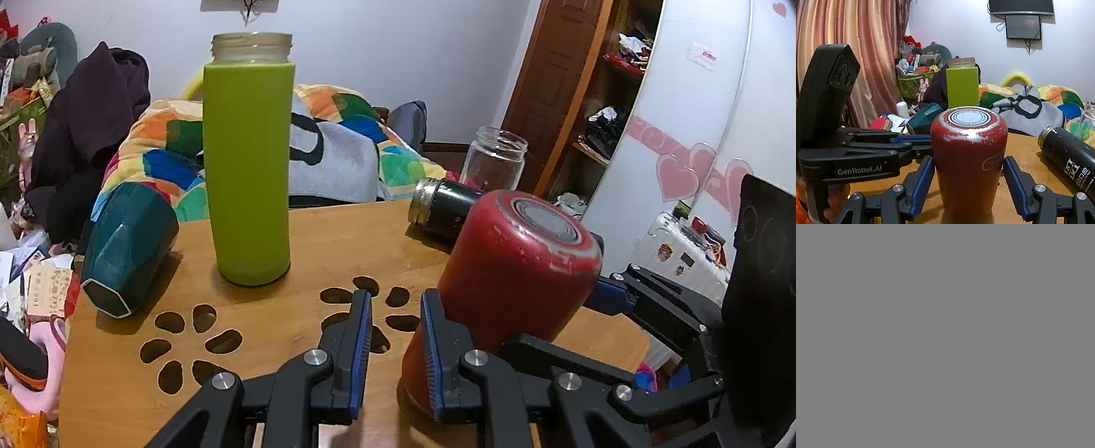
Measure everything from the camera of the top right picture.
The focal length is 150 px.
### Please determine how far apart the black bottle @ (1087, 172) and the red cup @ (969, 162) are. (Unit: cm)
17.6

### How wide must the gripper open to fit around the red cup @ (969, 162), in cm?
5.2

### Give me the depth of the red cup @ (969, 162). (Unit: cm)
9.5

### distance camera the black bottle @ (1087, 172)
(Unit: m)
0.144

